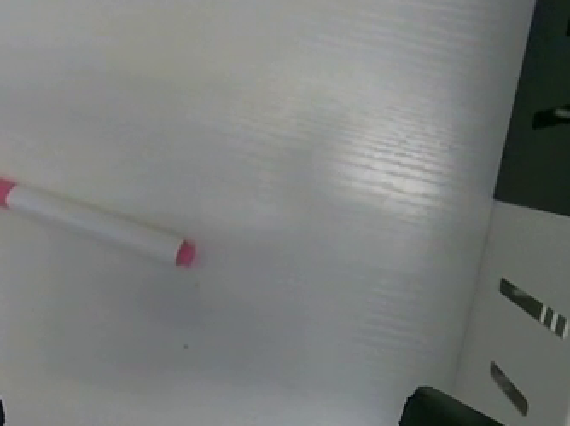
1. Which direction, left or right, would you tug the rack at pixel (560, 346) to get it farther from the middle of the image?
Right
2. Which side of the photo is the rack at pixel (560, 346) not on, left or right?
Left
